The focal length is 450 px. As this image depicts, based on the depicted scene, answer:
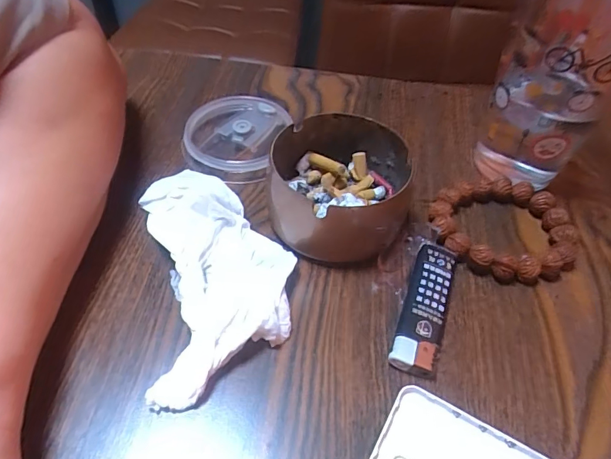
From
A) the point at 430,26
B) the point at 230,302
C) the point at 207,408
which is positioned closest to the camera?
the point at 207,408

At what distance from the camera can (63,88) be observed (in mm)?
240

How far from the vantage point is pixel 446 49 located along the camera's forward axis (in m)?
0.983

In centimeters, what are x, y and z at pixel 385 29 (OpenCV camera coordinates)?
(16.3, -40.7, 91.9)

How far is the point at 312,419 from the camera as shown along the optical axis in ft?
0.698

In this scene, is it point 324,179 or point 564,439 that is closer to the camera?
point 564,439

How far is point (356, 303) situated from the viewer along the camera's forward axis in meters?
0.256

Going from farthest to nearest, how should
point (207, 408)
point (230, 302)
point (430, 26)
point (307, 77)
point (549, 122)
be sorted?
point (430, 26) → point (307, 77) → point (549, 122) → point (230, 302) → point (207, 408)

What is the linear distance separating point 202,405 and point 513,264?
189mm

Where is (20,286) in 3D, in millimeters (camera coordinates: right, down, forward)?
(-126, 25, 199)

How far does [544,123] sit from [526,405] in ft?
0.543

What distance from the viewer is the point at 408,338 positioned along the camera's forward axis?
0.758ft

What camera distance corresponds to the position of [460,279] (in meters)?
0.273

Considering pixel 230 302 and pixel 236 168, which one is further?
pixel 236 168

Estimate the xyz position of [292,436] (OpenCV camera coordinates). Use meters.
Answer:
(-0.006, 0.095, 0.207)

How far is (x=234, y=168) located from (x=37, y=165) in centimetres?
12.1

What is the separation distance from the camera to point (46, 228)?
0.217 metres

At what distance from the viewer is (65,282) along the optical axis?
0.221m

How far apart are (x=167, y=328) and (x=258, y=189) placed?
0.114 metres

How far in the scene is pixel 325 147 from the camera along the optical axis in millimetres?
308

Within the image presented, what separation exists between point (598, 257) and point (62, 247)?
1.023ft

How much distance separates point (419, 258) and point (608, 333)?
0.110 metres
